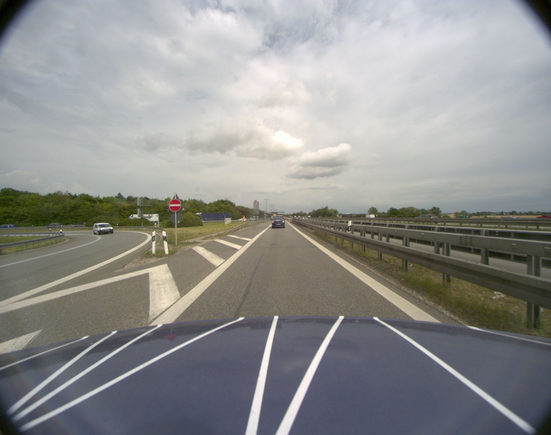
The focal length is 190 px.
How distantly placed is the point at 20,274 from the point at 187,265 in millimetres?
6089

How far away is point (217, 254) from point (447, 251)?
7.93 metres

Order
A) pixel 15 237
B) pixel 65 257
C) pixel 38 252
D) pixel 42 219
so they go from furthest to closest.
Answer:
pixel 42 219 → pixel 15 237 → pixel 38 252 → pixel 65 257

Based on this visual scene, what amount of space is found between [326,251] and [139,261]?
8.04 m

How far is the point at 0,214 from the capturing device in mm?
58084

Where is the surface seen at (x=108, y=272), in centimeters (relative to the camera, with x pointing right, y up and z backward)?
(-559, -176, -645)

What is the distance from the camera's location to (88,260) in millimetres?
9078

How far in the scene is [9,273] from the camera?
23.7 feet

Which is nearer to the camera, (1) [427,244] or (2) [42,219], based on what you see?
(1) [427,244]

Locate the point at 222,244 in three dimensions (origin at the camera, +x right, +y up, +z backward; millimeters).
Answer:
(-3438, -1559, -12284)

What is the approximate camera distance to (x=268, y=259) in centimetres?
773

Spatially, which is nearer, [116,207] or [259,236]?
[259,236]

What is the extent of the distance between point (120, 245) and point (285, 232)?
44.3ft

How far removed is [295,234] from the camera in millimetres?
17203

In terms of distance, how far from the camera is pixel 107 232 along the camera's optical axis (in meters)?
30.3

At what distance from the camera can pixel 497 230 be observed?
52.3 feet

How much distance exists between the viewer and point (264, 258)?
7804 millimetres

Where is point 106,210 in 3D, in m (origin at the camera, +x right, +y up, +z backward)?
(-61.38, 3.45, -69.79)

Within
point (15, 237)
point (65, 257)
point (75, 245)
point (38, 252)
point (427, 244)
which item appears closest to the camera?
point (427, 244)

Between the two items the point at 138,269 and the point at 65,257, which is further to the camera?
the point at 65,257

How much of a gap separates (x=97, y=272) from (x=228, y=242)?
23.9 feet

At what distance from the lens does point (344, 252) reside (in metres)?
8.88

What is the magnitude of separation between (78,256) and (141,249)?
9.75 feet
